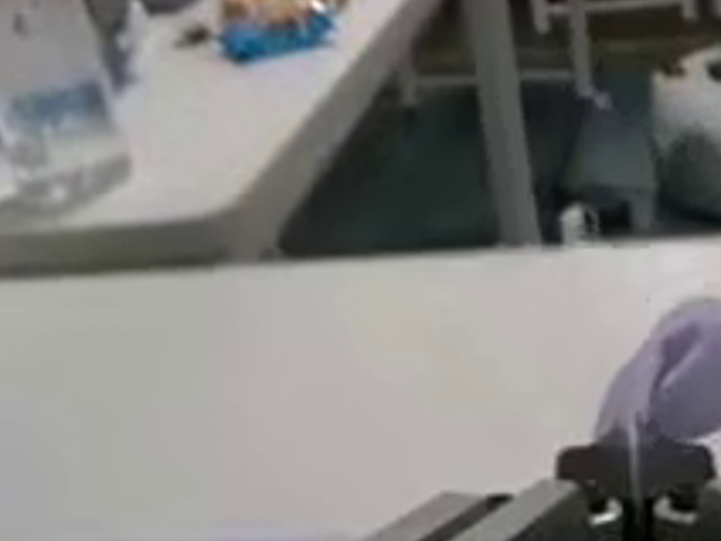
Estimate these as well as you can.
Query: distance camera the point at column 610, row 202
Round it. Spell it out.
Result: Two hundred thirty-three centimetres
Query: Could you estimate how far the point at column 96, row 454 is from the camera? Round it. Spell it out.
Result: Forty-nine centimetres
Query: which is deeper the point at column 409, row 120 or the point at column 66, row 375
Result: The point at column 409, row 120
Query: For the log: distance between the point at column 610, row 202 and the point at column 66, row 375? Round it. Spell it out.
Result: One hundred ninety centimetres
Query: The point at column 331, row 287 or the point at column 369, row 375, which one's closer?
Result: The point at column 369, row 375
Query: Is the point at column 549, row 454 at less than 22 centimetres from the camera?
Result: No
